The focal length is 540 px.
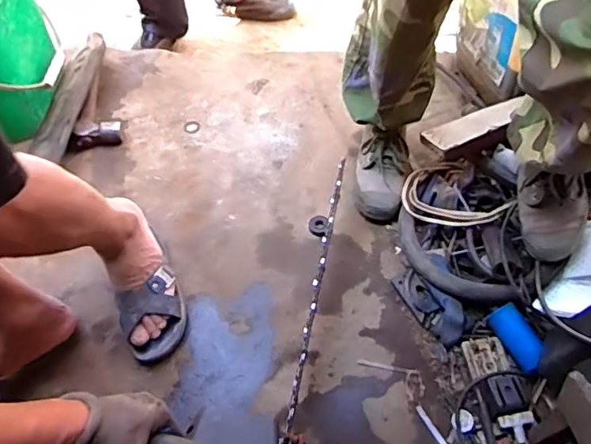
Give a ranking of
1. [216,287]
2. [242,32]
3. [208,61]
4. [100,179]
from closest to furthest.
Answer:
[216,287]
[100,179]
[208,61]
[242,32]

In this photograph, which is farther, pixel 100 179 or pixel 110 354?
pixel 100 179

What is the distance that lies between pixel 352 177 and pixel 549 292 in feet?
1.258

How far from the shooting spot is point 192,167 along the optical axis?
1021mm

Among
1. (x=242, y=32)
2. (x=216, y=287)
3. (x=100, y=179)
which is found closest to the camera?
(x=216, y=287)

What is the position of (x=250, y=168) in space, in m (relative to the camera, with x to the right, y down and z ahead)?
(-0.083, -0.098, 1.022)

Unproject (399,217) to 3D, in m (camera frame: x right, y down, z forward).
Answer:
(0.179, -0.006, 0.917)

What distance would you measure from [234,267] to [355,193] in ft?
0.819

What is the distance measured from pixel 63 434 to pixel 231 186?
0.602 metres

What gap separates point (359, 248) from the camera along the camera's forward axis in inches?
35.63

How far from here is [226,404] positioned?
28.96 inches

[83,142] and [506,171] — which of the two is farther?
[83,142]

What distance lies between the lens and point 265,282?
0.867 m

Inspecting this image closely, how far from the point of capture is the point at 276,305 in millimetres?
837

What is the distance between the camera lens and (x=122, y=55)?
4.036 feet

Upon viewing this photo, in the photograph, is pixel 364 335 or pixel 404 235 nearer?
pixel 364 335

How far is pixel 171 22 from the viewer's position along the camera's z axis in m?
1.326

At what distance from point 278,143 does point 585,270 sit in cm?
58.9

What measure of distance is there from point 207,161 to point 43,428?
0.655 m

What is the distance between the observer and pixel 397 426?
0.712 metres

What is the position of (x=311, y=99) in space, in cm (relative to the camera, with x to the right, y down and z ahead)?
(3.5, -25.1, 114.1)

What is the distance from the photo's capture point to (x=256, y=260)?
89.6 cm

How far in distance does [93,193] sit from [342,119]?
0.595 meters
